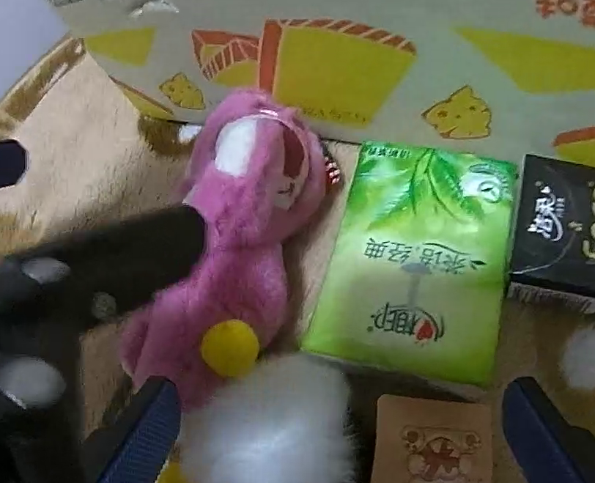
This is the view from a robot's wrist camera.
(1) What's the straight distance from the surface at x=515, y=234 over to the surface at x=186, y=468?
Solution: 119 mm
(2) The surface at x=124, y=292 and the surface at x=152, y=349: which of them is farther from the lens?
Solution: the surface at x=152, y=349
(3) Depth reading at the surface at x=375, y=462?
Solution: 108 mm
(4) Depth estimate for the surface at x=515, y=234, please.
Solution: 125 mm
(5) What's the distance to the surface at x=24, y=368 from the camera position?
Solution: 48 mm
